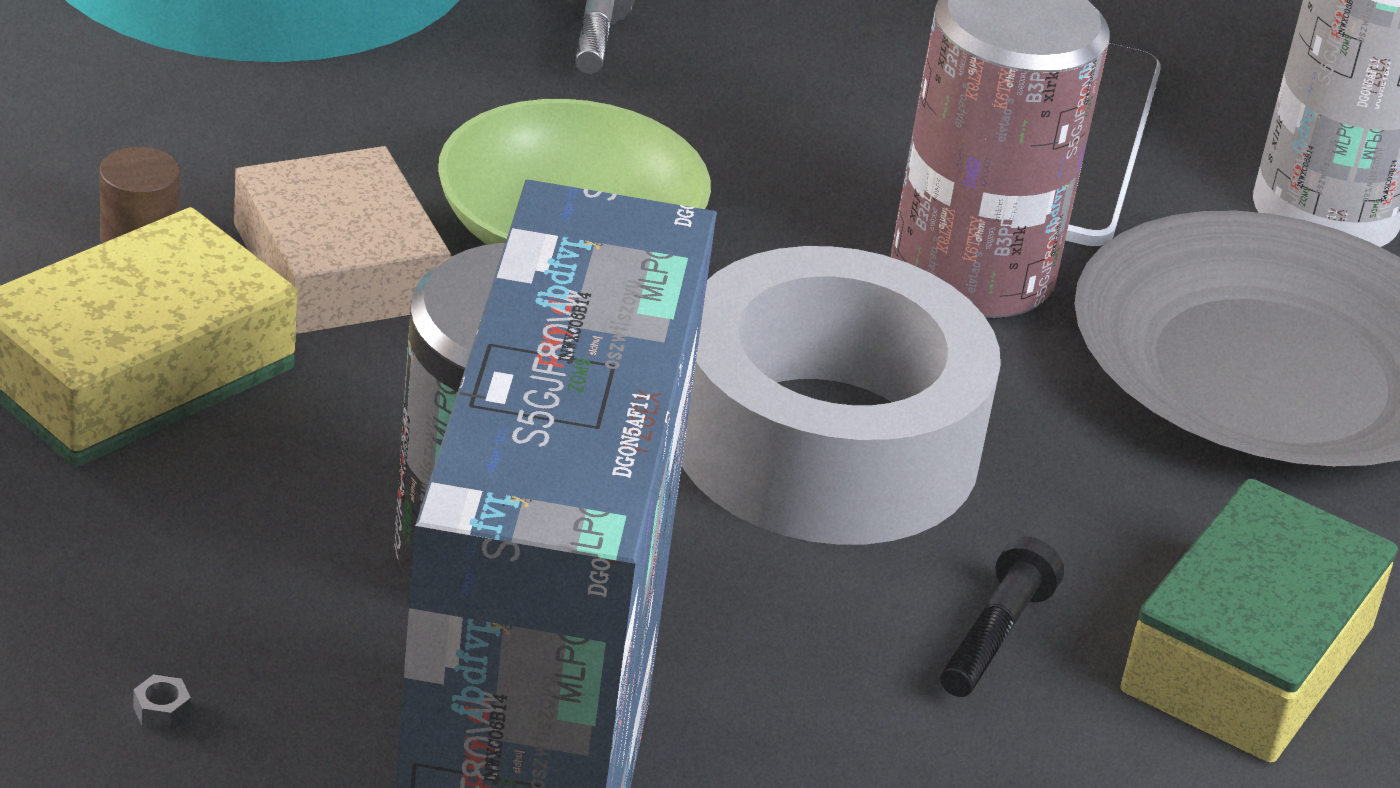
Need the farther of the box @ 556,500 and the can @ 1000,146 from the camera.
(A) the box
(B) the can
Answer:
(B)
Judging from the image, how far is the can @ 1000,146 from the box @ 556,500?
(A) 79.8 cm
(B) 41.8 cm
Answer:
(B)
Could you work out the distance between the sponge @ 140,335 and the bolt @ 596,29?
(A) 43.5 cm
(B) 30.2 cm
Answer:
(B)
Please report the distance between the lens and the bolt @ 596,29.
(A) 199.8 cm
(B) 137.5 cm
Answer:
(B)
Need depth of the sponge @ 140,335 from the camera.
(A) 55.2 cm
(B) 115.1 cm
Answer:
(B)
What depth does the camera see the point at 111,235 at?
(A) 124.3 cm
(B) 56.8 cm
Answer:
(A)
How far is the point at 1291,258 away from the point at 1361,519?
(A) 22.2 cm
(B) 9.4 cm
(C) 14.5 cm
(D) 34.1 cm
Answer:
(C)
